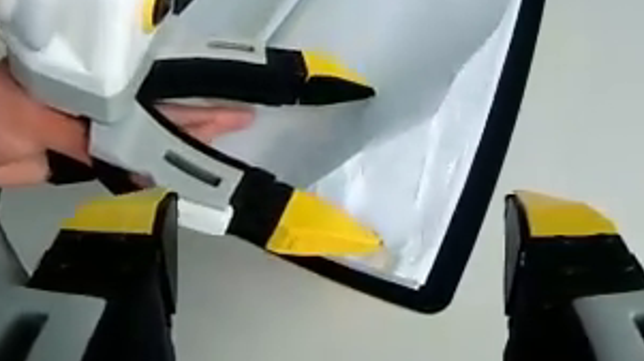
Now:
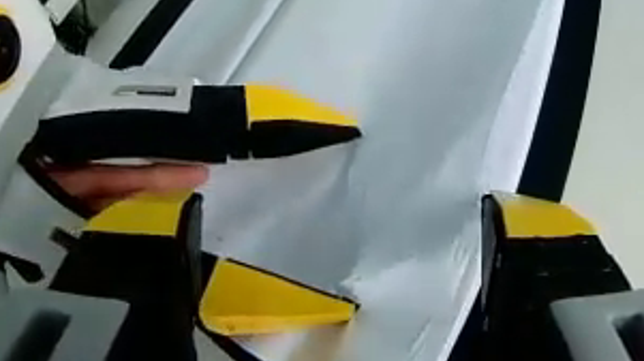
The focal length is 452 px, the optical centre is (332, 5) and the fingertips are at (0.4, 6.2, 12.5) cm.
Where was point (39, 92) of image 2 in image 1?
[158, 38]
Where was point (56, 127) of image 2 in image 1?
[167, 66]
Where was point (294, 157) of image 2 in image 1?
[326, 106]
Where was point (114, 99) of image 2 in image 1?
[209, 50]
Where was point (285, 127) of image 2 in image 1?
[329, 82]
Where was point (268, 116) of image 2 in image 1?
[320, 72]
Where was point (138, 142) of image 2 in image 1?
[224, 85]
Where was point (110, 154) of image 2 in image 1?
[197, 93]
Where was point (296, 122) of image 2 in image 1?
[337, 79]
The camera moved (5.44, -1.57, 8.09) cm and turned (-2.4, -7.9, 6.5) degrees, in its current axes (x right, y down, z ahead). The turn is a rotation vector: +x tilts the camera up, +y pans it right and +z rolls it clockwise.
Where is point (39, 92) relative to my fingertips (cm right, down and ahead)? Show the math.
Same point in image 1: (158, 38)
Lens distortion: too large to triangulate
Depth ≈ 13.9 cm
Right of the camera ≈ -10.8 cm
Down from the camera ≈ 3.2 cm
From the fingertips = (right, down, depth) - fingertips = (-10.8, 3.2, 13.9) - (0.4, 6.2, 12.5) = (-11.2, -3.0, 1.4) cm
Between the fingers? no
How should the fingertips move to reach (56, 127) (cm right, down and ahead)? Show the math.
Same point in image 1: (167, 66)
Lens distortion: too large to triangulate
Depth ≈ 14.5 cm
Right of the camera ≈ -10.5 cm
Down from the camera ≈ 4.6 cm
From the fingertips = (right, down, depth) - fingertips = (-10.5, 4.6, 14.5) - (0.4, 6.2, 12.5) = (-10.9, -1.6, 2.0) cm
Between the fingers? no
